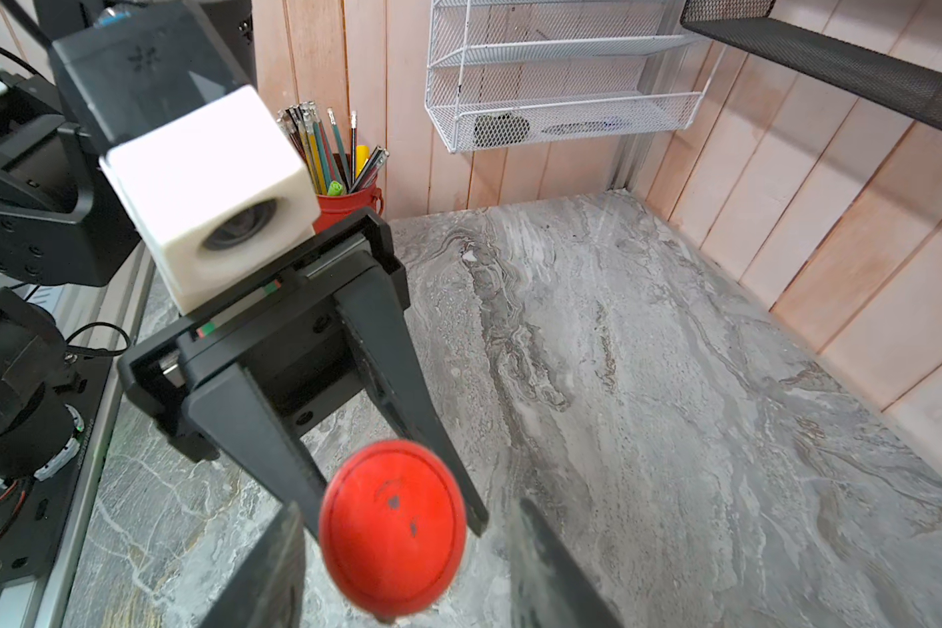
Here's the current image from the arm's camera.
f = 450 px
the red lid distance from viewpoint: 9.8 cm
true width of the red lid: 3.2 cm
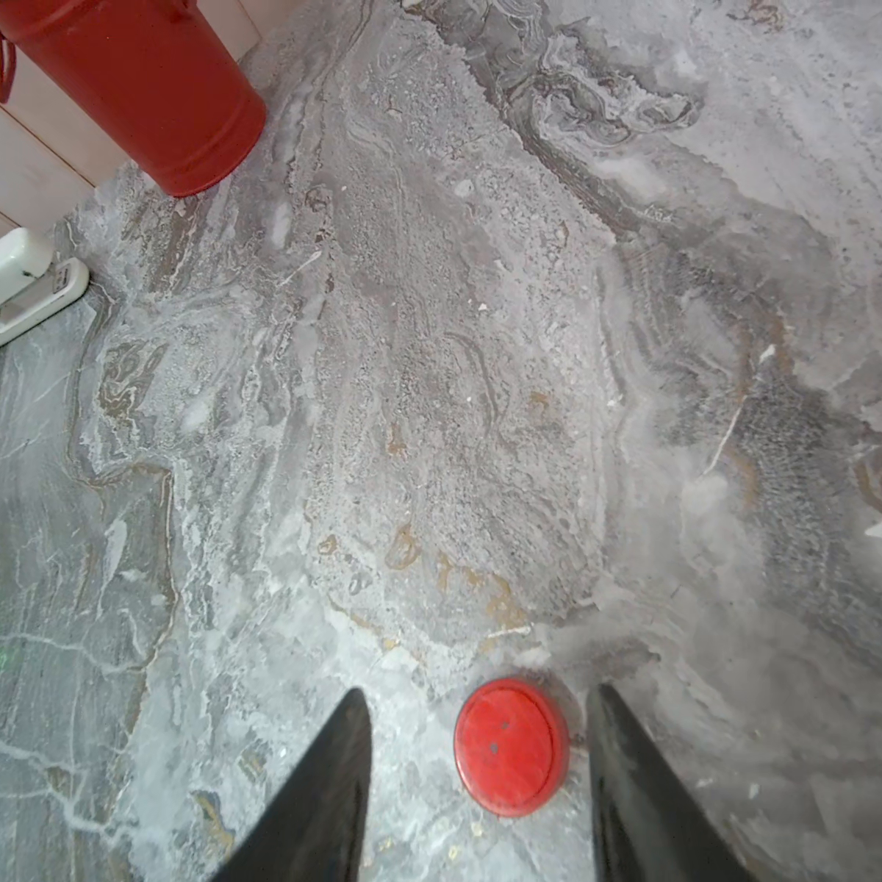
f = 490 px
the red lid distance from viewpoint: 14.4 cm
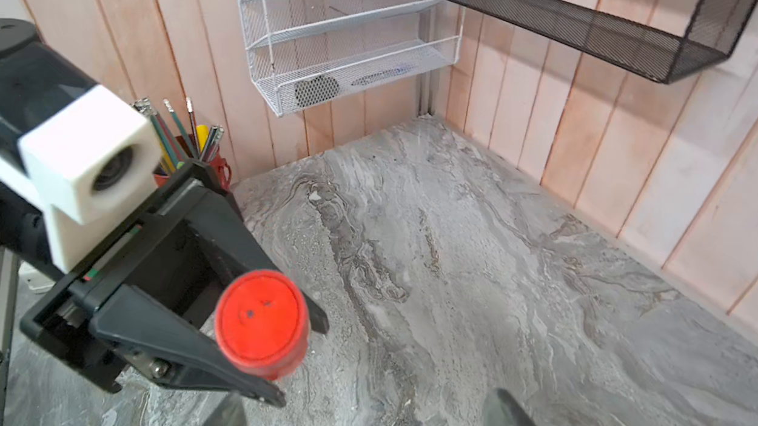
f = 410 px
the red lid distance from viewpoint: 14.8 cm
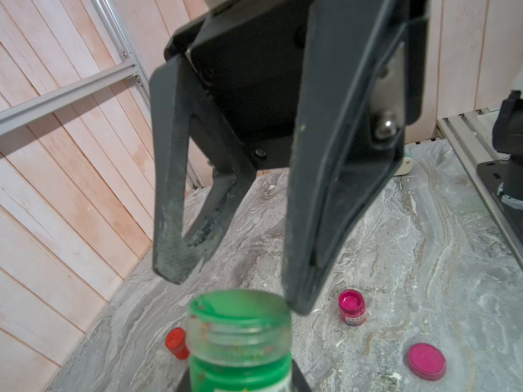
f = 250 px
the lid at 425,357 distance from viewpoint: 26.6 cm
